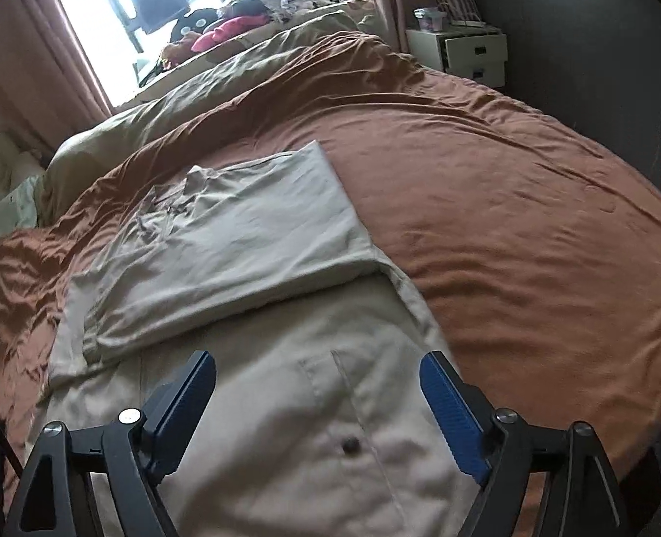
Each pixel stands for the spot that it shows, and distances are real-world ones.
<question>For the log: distance between pixel (324, 97) and pixel (356, 54)? Use a full sentence.</question>
<answer>The vector from pixel (324, 97) to pixel (356, 54) has a length of 16.8 cm.</answer>
<question>Depth estimate for pixel (334, 167), please. Use a full sentence.</question>
<answer>The distance between the lens and pixel (334, 167) is 49.6 cm.</answer>
<question>What's the distance from my viewpoint to pixel (356, 54)? Use a full sentence.</question>
<answer>The estimated depth of pixel (356, 54) from the camera is 67.8 cm.</answer>
<question>Which one's nearer, pixel (324, 97) or pixel (439, 46)? Use a full sentence.</question>
<answer>Between pixel (324, 97) and pixel (439, 46), the one closer to the camera is pixel (324, 97).</answer>
<question>Pixel (238, 303) or pixel (322, 96): which one is farther away from the camera? Use a full sentence.</question>
<answer>Between pixel (322, 96) and pixel (238, 303), the one that lies farther from the camera is pixel (322, 96).</answer>
<question>How far apart, point to point, are pixel (238, 303) and pixel (365, 271)? Tell me briefly.</question>
<answer>Straight-line distance, pixel (238, 303) to pixel (365, 271): 14.0 cm.</answer>
